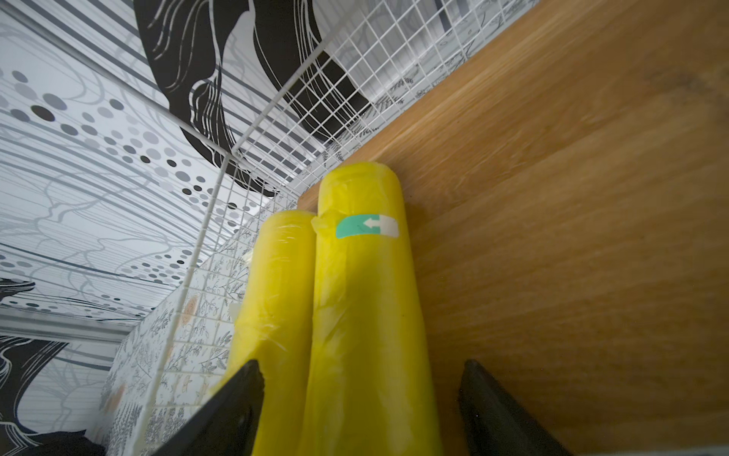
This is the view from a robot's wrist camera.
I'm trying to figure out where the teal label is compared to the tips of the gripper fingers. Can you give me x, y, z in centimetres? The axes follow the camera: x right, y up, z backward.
(0.3, 5.2, -1.9)
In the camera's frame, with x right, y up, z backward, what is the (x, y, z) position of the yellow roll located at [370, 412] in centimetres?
(0.3, -5.3, -7.9)
